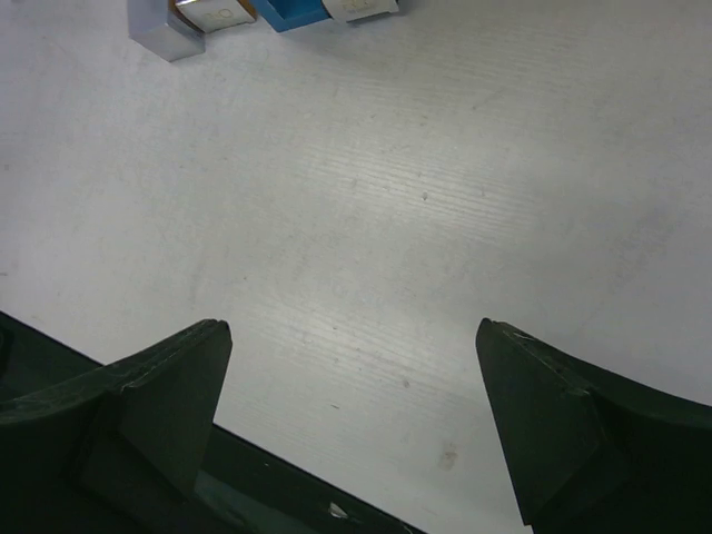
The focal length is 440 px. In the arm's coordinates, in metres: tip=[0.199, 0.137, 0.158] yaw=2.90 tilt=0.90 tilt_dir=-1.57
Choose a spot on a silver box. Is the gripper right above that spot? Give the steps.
Silver box: at (157, 28)
Going straight down, the gripper lands at: (417, 291)
Gap right in the image ~ -0.190 m
Gap up in the image ~ 0.194 m
Image right, in the arm's axes = (cos(yaw), sin(yaw)) = (cos(2.90), sin(2.90)) = (-0.971, 0.239)
Image up, in the arm's axes = (-sin(yaw), cos(yaw)) = (-0.239, -0.971)
Move = gap right * image right + gap up * image up = -0.190 * (-0.971, 0.239) + 0.194 * (-0.239, -0.971) = (0.138, -0.234) m
Goal = tip + move = (0.199, 0.137) + (0.138, -0.234) = (0.337, -0.097) m
Distance to move = sqrt(0.138**2 + (-0.234)**2) = 0.272 m
Lined up (within 0.02 m)? 0.272 >= 0.02, so no
